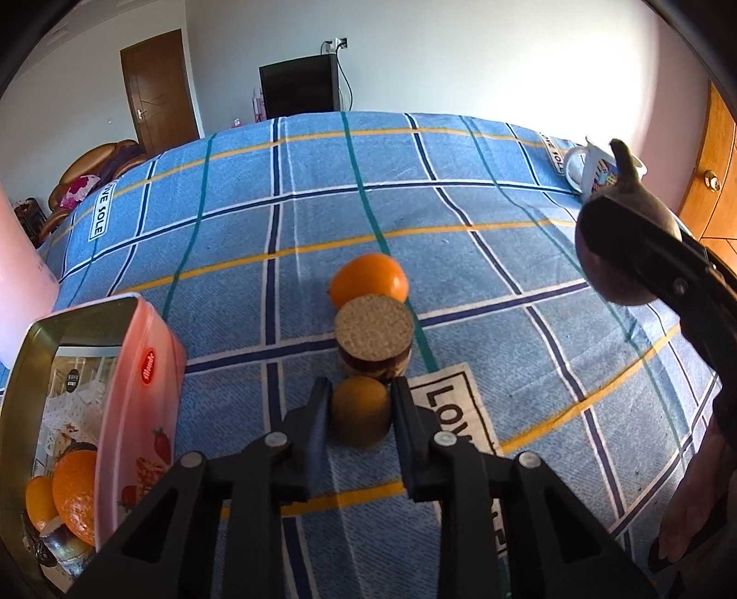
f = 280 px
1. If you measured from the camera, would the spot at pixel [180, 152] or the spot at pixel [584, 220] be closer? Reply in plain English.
The spot at pixel [584, 220].
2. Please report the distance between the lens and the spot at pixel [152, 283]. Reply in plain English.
7.0 inches, roughly.
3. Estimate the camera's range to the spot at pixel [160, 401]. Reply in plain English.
Approximately 4.1 inches.
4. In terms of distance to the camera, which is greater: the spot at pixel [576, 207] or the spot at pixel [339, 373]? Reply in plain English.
It's the spot at pixel [576, 207].
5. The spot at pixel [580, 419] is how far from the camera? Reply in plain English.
It's roughly 4.2 inches from the lens.
